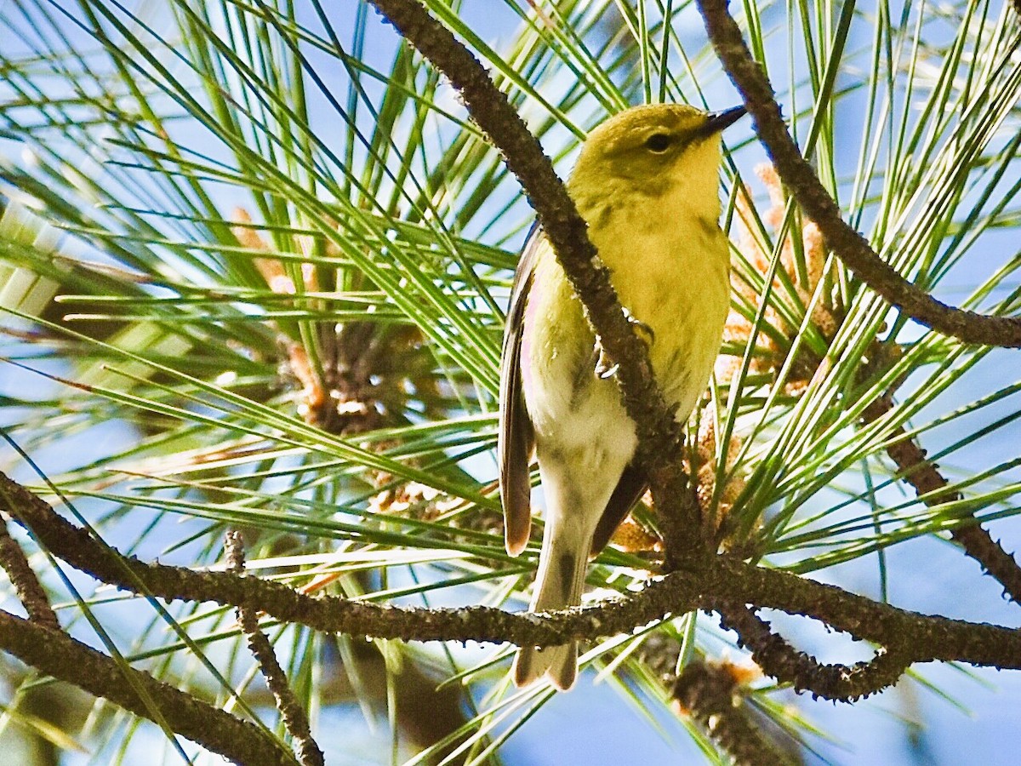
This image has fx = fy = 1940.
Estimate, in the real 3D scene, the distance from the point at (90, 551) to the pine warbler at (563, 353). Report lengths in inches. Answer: 6
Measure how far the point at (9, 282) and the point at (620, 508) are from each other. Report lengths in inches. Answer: 7
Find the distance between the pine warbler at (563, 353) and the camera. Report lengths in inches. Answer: 15
